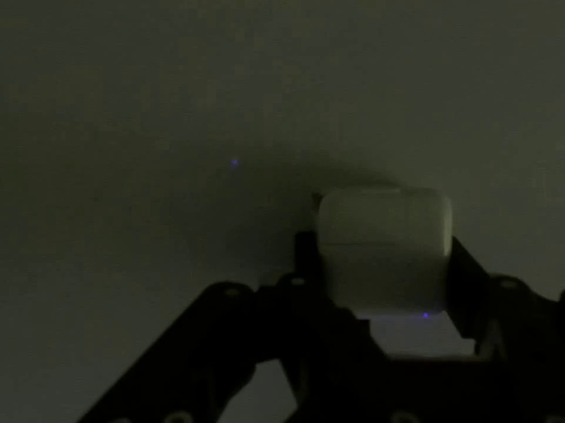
Out of the surface at 387,249 and the surface at 169,206, which one is the farther away? Use a full sentence. Answer: As for the surface at 387,249 and the surface at 169,206, the farther away is the surface at 169,206.
What is the Euclidean distance between the white plug at 384,227 and the surface at 555,243? Use a full sentence. Answer: The real-world distance between the white plug at 384,227 and the surface at 555,243 is approximately 0.09 m.
please estimate depth for the white plug at 384,227
Use a full sentence. Answer: The depth of the white plug at 384,227 is 0.15 m.
is the surface at 415,65 closer than 0.1 m to the camera
(yes/no) Answer: No
How far off is the surface at 387,332 from whoever took this picture? Use a full sentence. Answer: The estimated depth of the surface at 387,332 from the camera is 0.18 m.
Tell me if the surface at 83,123 is nearer to the camera than 0.39 m. (yes/no) Answer: Yes
Range to the surface at 270,232? Use a full sentence. Answer: The photo places the surface at 270,232 at a depth of 0.18 m.
What's the distance from my viewpoint to the surface at 555,243? Use a full sentence. Answer: The estimated depth of the surface at 555,243 from the camera is 0.18 m.
